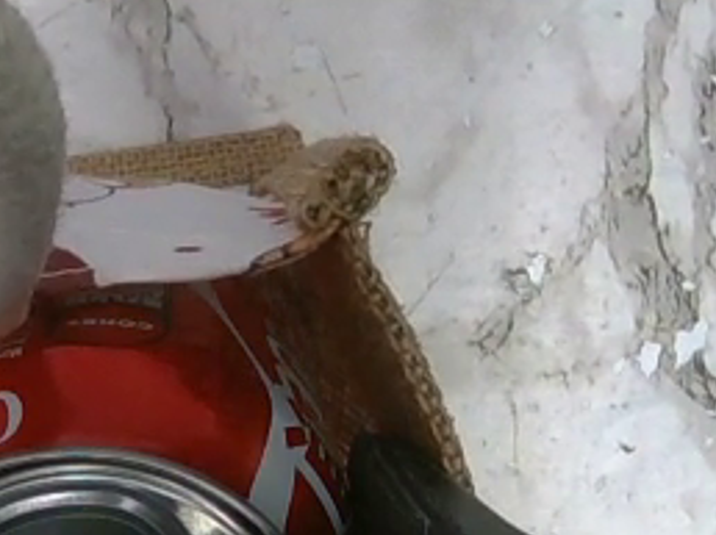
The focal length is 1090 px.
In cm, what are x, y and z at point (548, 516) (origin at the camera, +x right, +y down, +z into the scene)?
(4.9, 6.6, 29.8)

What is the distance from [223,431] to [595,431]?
194 millimetres

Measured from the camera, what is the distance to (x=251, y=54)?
0.27 meters

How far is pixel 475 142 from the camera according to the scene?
0.919 feet

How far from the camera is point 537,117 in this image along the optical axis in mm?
282

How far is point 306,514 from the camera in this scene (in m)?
0.12

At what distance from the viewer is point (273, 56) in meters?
0.27

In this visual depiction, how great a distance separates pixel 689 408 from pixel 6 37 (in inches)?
9.90

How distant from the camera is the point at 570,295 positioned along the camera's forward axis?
29.0 centimetres

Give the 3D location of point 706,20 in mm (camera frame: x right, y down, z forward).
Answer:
(82, -59, 285)

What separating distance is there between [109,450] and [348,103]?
0.17 m

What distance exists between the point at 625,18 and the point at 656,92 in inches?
0.78

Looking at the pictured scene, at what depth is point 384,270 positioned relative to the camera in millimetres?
281

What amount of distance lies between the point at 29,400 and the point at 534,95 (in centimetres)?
19.1

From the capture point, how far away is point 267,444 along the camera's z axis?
0.401ft

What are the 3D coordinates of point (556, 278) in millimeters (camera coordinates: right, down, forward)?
(49, 3, 289)

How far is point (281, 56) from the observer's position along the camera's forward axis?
26.9cm
